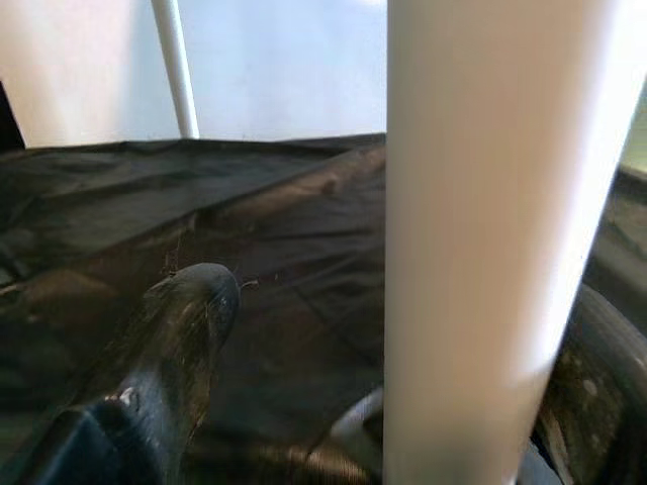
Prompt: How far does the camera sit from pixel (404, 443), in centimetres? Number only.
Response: 7.6

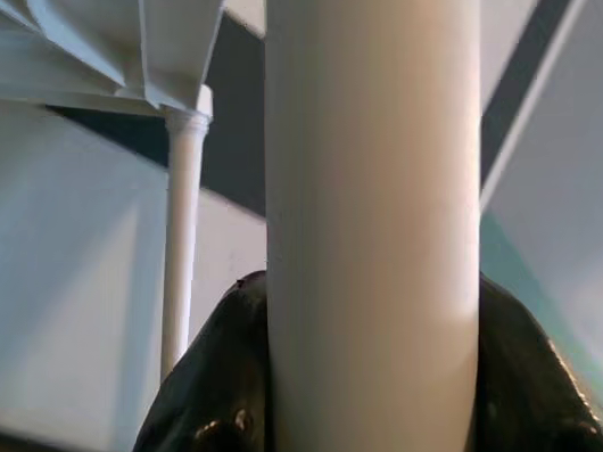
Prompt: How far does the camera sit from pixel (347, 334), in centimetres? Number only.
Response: 6.0

